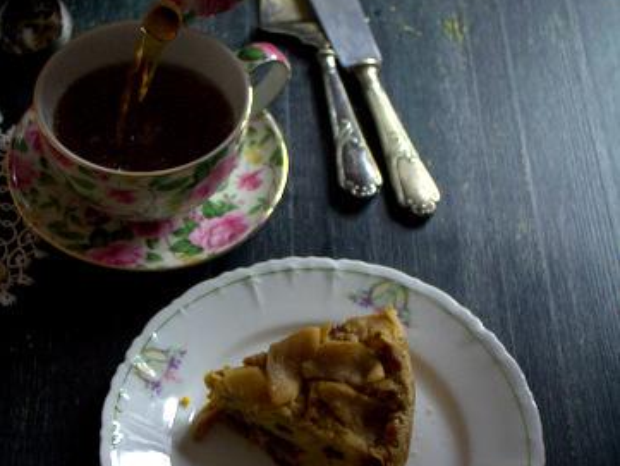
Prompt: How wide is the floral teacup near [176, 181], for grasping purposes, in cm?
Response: 9.9 cm.

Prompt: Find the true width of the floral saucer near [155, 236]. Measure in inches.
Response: 5.2 in.

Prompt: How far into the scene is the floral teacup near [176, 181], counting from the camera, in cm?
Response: 85.4 cm.

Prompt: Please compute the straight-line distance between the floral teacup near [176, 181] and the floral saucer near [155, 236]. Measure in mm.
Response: 49 mm.

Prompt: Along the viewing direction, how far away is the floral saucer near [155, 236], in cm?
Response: 89.3 cm.

